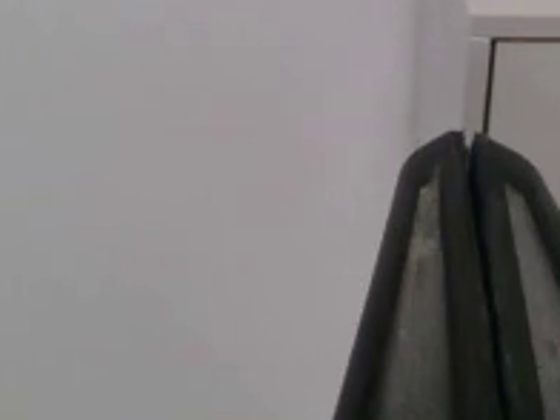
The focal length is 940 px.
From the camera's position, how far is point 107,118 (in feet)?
2.066

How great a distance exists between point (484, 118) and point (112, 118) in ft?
1.141

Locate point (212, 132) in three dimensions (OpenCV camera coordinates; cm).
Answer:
(-4.4, -5.2, 63.1)

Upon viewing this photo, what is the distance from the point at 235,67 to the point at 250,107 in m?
0.029

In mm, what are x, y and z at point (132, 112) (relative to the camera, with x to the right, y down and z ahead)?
(-96, -65, 627)

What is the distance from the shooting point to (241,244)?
67.9 cm

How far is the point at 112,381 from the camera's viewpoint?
76.4cm

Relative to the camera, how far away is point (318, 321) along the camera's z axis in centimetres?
71.7

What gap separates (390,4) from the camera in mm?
572

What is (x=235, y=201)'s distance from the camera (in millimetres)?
659

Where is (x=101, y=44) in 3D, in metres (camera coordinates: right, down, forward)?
(-0.112, -0.105, 0.601)

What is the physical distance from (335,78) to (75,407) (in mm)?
366

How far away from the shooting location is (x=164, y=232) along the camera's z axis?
67.9 cm

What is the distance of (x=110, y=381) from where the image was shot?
76.5 cm

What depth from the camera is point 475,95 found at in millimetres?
329
